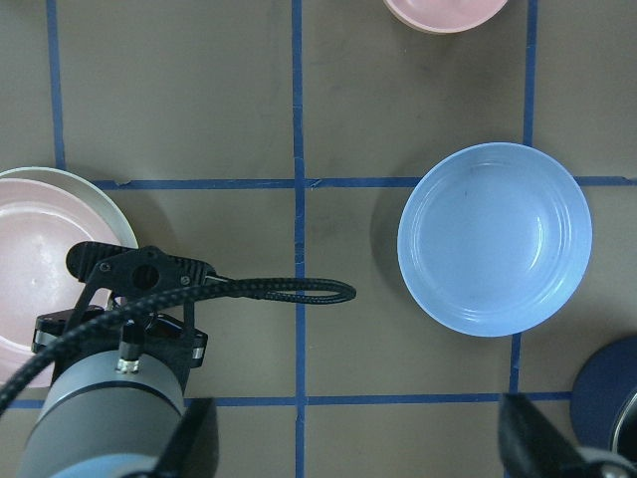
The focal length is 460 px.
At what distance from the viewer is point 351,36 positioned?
46.9 cm

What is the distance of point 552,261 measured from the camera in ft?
1.613

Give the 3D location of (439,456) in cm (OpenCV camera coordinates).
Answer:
(13.5, 24.8, 52.7)

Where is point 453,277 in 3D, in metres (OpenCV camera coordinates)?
(0.142, 0.041, 0.497)

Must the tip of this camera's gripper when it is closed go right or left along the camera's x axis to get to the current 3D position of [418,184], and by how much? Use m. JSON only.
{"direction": "right", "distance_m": 0.086}

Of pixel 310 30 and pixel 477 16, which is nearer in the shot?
pixel 477 16

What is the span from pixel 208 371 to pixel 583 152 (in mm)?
466

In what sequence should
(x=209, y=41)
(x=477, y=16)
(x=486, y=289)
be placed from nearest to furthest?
(x=477, y=16) < (x=209, y=41) < (x=486, y=289)

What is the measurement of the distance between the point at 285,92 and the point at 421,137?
0.488ft

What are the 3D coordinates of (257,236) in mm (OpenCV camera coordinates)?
(-67, -3, 492)

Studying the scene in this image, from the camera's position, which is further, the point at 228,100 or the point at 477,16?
the point at 228,100

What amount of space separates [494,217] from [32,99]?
493mm

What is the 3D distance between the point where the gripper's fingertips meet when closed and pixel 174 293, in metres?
0.158

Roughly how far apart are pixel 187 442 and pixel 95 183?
43.0 centimetres

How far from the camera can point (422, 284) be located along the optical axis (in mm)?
491

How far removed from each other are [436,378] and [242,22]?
43.0 cm

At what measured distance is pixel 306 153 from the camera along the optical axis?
0.483 metres

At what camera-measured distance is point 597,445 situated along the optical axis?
0.487 meters

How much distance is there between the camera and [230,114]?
47.6 centimetres

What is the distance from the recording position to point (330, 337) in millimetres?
508

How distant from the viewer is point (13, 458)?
1.700 ft

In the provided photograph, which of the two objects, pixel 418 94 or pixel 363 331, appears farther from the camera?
pixel 363 331

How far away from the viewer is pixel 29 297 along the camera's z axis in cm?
49.0

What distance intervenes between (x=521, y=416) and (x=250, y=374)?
415 millimetres

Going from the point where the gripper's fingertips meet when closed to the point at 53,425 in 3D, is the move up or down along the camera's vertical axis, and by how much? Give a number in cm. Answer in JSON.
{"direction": "down", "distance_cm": 2.6}

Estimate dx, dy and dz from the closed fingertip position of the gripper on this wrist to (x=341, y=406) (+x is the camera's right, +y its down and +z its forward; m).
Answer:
(0.012, 0.130, 0.357)

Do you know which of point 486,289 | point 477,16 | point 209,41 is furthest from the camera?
point 486,289
